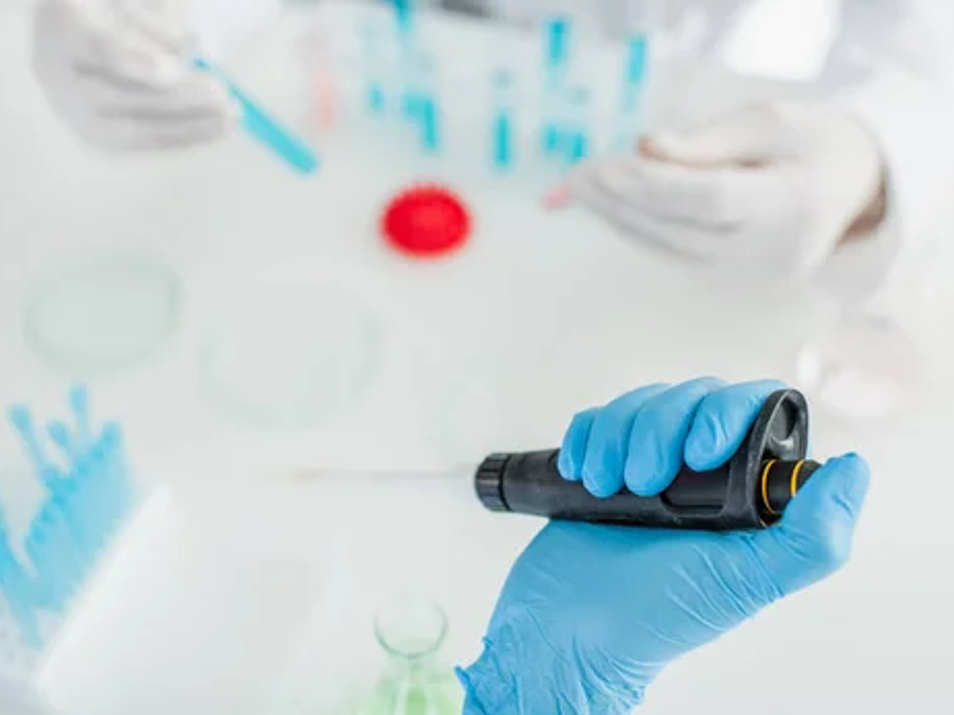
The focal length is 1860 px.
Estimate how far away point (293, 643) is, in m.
0.917
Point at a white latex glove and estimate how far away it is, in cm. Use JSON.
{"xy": [744, 190], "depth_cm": 95.8}
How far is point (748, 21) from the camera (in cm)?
112.0
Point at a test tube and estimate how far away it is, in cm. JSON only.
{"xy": [555, 81], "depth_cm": 112.5}
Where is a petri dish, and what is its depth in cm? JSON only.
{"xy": [289, 355], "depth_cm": 102.9}
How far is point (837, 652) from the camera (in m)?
0.916
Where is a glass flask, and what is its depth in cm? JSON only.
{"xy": [409, 707], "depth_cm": 86.1}
